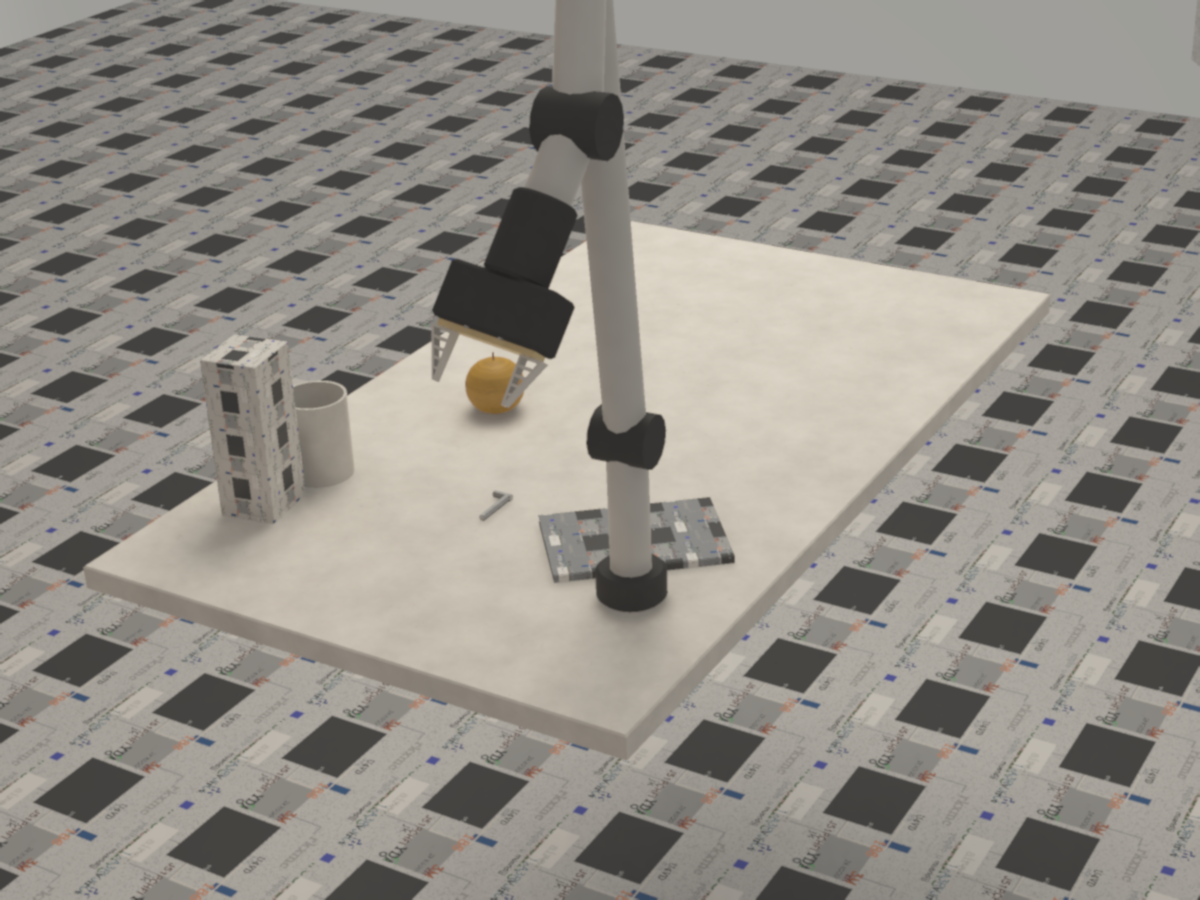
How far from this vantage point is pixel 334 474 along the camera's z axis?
2.335 m

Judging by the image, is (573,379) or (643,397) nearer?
(643,397)

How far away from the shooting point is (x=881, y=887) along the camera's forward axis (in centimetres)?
308.3

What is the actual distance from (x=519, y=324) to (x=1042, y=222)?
4119 mm

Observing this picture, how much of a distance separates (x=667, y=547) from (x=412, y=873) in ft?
3.925

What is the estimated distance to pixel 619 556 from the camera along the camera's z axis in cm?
205.5

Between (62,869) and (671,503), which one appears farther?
(62,869)

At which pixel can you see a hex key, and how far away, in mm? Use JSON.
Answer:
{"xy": [497, 505], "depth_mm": 2268}

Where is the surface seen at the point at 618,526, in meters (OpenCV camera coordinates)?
(0.019, 0.078, 2.038)

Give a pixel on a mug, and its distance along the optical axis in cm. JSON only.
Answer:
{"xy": [324, 433], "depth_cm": 230.7}

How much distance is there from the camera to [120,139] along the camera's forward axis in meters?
6.500

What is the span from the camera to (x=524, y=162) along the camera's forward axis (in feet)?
20.176

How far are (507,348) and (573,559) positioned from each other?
0.517 meters

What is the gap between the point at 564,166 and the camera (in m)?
1.683

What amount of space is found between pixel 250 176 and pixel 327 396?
391.7 centimetres

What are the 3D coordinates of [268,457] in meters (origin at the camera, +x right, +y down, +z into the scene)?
(-0.368, 0.008, 2.227)

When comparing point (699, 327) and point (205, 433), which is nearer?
point (699, 327)

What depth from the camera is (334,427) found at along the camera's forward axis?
90.98 inches

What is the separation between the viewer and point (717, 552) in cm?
215.1
